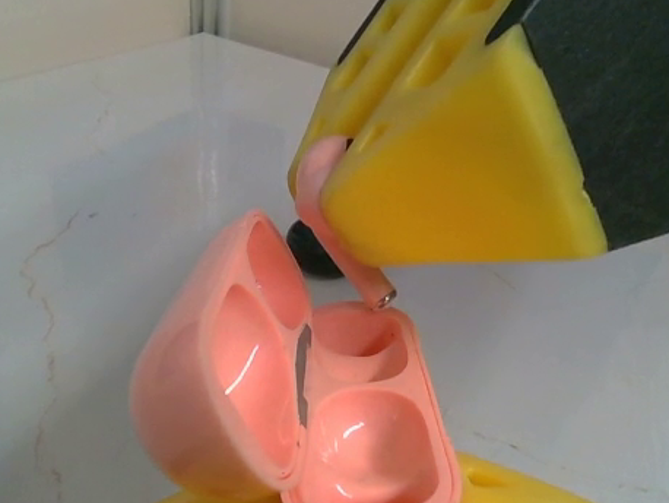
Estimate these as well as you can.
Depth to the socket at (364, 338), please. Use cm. I'd estimate 9.7 cm.
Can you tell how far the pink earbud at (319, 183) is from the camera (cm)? Somewhere near 9.6 cm.
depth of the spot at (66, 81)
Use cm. Looks like 55.5 cm.
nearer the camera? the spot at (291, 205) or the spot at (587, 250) The spot at (587, 250), by the look of it.
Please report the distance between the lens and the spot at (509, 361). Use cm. Approximately 30.1 cm.
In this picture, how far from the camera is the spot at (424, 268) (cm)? Somewhere near 37.4 cm.
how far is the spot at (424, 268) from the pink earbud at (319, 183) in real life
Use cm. Best guess: 28.6 cm.
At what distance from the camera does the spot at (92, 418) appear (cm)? The spot at (92, 418) sits about 24.2 cm away.
